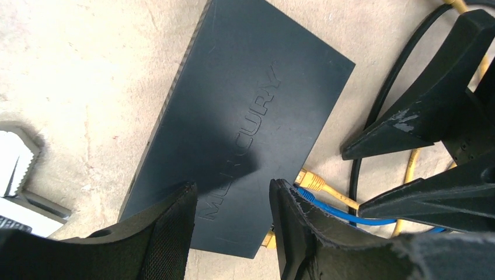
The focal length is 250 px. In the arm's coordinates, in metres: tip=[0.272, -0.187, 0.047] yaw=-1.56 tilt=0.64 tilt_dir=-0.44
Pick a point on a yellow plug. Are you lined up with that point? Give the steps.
Yellow plug: pixel (310, 181)
Spot straight below the gripper: (232, 175)
Offset right in the picture ≈ 0.064 m
Offset up in the picture ≈ -0.017 m
Picture right, in the arm's axes = (cos(yaw), sin(yaw)) = (cos(-1.56), sin(-1.56)) = (0.011, -1.000)
Picture up, in the arm's axes = (-sin(yaw), cos(yaw)) = (1.000, 0.011)
Move = offset right × picture right + offset up × picture up = 0.064 × (0.011, -1.000) + (-0.017) × (1.000, 0.011) = (-0.016, -0.064) m
Target = tip + move = (0.272, -0.187) + (-0.016, -0.064) = (0.256, -0.251) m
Length of the move = √((-0.016)² + (-0.064)²) = 0.066 m
Lined up (within 0.02 m)? 0.066 ≥ 0.02, so no
